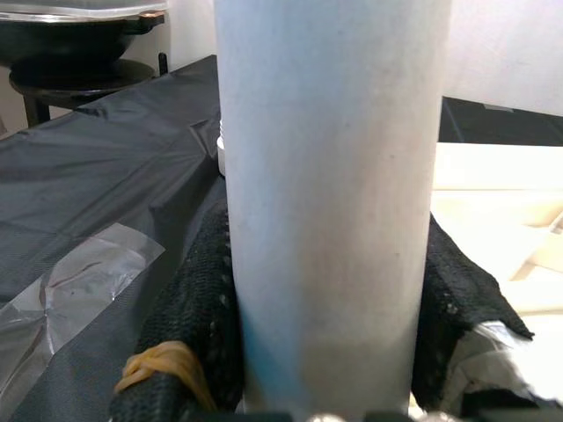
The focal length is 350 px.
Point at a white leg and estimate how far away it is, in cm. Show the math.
Position in the image: (331, 203)
Endpoints: (229, 211), (429, 211)
Span in pixels = 429 − 229 = 200 px
Real span ≈ 3.2 cm
Distance = focal length × real span ÷ span in pixels = 350 × 3.2 ÷ 200 = 5.6 cm
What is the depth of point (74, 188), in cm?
29.5
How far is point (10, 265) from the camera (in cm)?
22.0
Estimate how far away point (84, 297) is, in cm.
20.6
